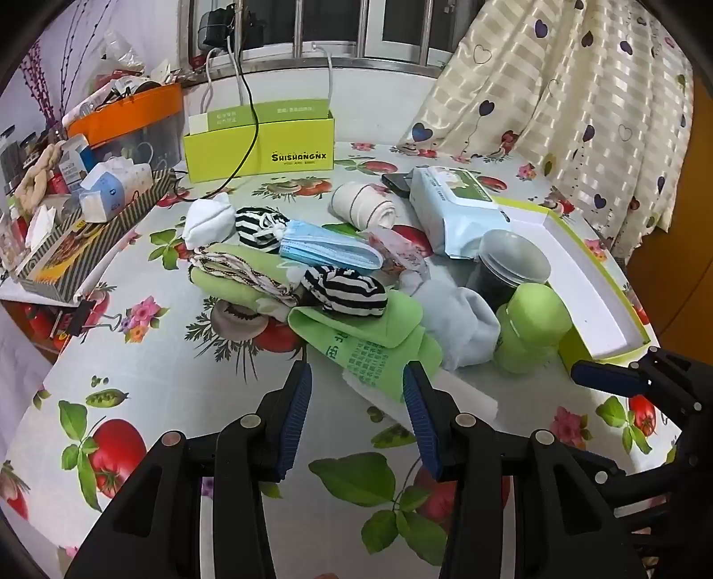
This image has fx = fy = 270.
In the real scene, the green cloth located at (379, 343) and the spot at pixel (190, 164) are separated by 46.4cm, point to point.
The camera sees the lime box located at (262, 152) at a depth of 40.1cm.
distance from the white sock located at (206, 221) to the cream roll located at (363, 207) is roughly 16.6cm
The blue face mask located at (329, 252) appears at a camera distance of 21.6cm.
Straight-line distance, the blue face mask located at (329, 252) to the lime box located at (262, 152): 31.4cm.
Measured from the camera, the white sock located at (206, 221) is 24.4cm away.
Of the cream roll located at (363, 207) and the spot at pixel (190, 164), the one with the larger depth is the spot at pixel (190, 164).
In this photo, of the green cloth located at (379, 343) and the spot at pixel (294, 167), the one closer to the camera is the green cloth located at (379, 343).
